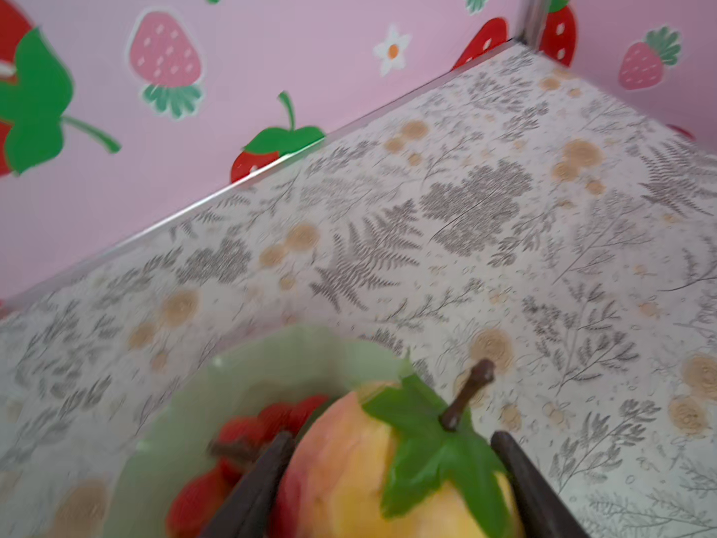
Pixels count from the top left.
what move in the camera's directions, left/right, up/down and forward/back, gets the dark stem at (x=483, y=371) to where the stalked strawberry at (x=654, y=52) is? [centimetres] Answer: Right: 32.0 cm, up: 28.2 cm, forward: 35.4 cm
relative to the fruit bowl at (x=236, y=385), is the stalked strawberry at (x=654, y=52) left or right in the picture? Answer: Right
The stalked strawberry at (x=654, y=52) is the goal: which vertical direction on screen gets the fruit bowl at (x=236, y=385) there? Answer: Up
